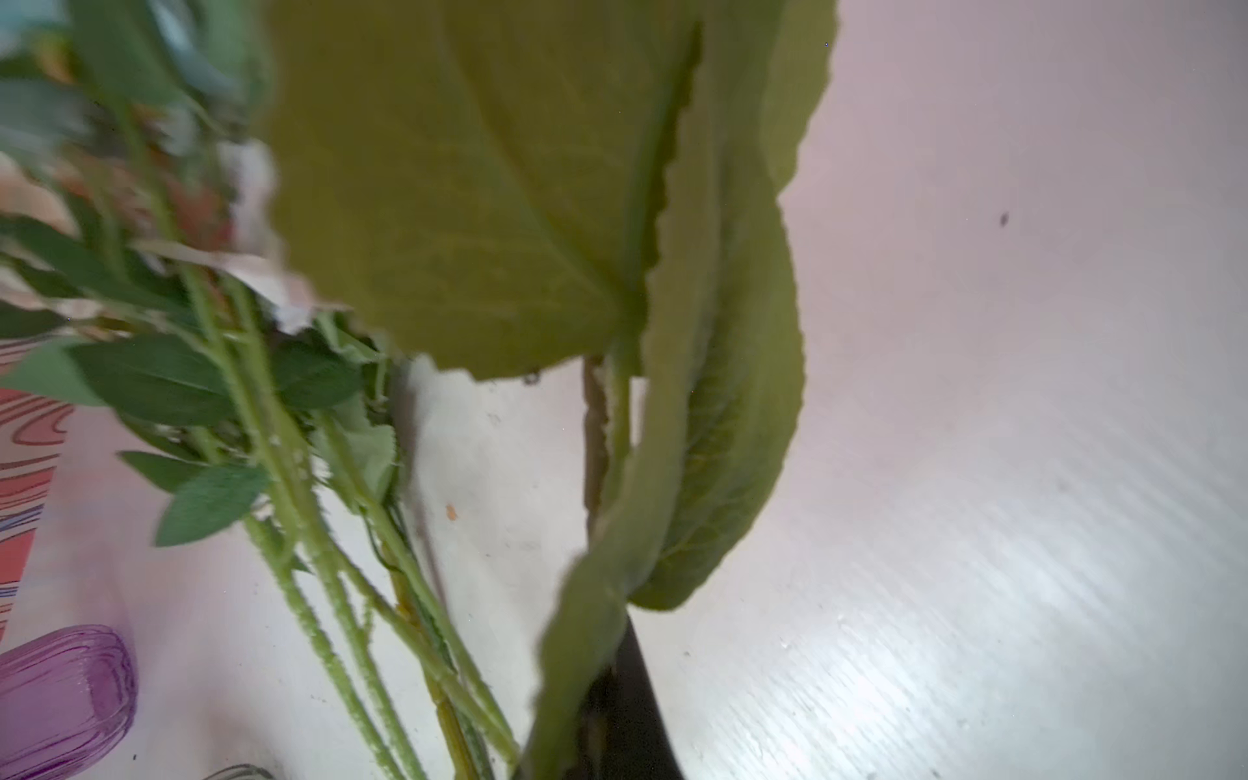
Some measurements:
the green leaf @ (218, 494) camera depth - 0.146 m
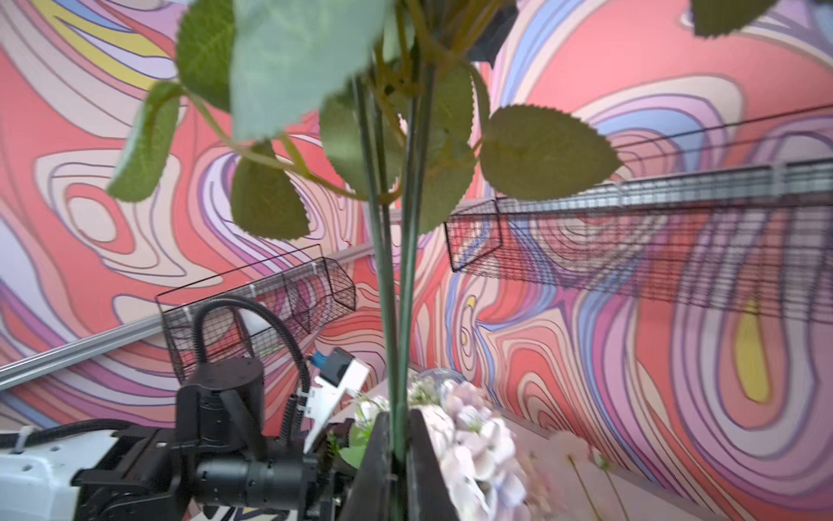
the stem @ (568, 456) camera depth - 0.547 m
